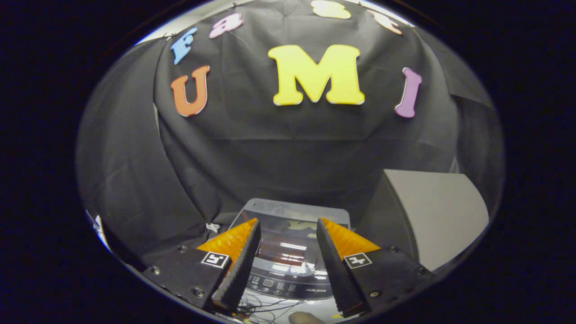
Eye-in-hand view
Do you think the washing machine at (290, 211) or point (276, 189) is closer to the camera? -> The washing machine at (290, 211).
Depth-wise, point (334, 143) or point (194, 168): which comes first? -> Point (334, 143).
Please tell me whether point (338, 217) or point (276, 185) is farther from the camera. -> Point (276, 185).
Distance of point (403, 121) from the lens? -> 496 millimetres.
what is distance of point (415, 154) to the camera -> 568 millimetres.
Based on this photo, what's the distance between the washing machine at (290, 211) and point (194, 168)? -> 790 millimetres.
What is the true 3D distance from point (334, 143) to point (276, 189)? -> 442 millimetres.
